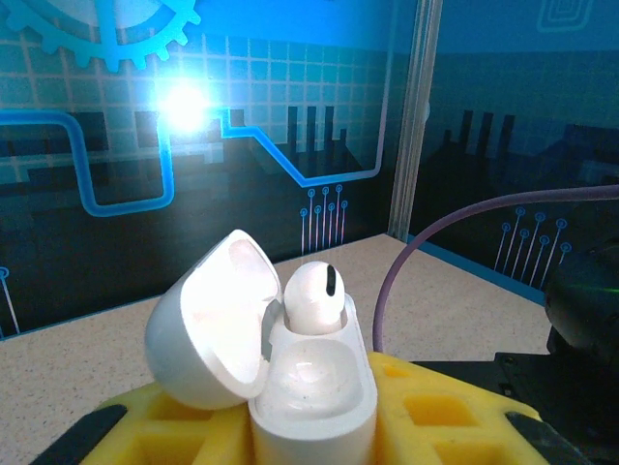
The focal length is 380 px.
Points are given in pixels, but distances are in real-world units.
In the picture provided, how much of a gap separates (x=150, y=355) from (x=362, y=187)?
82.5 centimetres

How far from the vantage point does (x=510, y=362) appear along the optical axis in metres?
0.176

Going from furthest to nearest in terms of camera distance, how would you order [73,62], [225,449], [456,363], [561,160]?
[561,160], [73,62], [456,363], [225,449]

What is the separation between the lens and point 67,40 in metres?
0.470

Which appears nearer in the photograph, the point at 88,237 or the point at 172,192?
the point at 88,237

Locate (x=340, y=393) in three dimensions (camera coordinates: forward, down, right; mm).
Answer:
(61, 26, 5)

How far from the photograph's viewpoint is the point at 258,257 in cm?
9.8

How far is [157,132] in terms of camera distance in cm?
56.6

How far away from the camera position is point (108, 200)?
558 mm

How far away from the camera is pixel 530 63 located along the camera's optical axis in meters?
0.648

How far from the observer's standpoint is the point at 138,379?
0.453 m

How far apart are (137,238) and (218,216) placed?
5.45 inches

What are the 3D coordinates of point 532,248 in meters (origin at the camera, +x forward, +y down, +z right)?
(0.706, 0.031, 0.421)

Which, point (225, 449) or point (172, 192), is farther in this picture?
point (172, 192)

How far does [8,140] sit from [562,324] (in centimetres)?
59.6

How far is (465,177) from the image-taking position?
0.791 metres

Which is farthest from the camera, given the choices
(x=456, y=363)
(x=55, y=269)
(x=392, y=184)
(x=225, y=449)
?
(x=392, y=184)

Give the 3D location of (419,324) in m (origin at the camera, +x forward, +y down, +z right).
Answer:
(0.582, 0.142, 0.170)

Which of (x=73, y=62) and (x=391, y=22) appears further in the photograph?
(x=391, y=22)

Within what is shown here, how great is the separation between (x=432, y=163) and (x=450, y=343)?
44.9 centimetres

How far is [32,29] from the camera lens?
44.8 cm

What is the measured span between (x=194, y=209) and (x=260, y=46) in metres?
0.293

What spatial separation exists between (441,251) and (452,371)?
73.5cm
